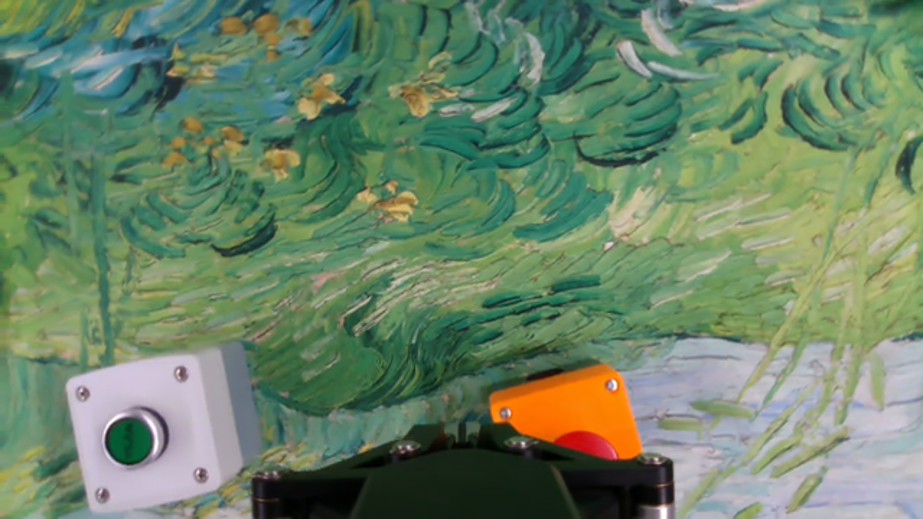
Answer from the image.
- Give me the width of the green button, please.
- About 3.0 centimetres
